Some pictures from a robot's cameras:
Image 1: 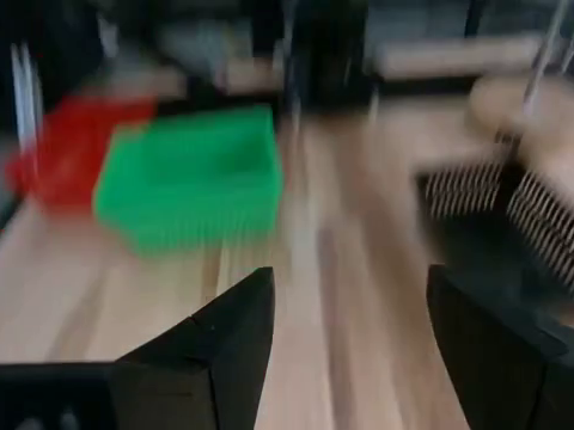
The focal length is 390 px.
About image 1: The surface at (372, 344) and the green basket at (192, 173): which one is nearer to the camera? The surface at (372, 344) is nearer.
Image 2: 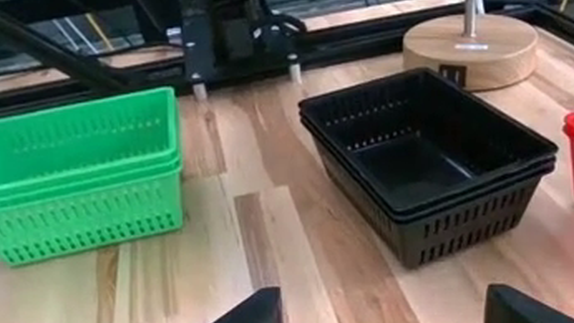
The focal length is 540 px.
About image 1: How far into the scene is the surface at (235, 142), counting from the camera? Approximately 39.6 cm.
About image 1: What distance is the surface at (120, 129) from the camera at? I'd say 49.9 cm.
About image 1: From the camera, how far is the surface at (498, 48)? Roughly 61.7 cm from the viewpoint.
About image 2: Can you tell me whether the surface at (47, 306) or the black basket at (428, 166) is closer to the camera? The closer one is the surface at (47, 306).
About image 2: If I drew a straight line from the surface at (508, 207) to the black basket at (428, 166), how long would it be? I'd say 9.6 cm.
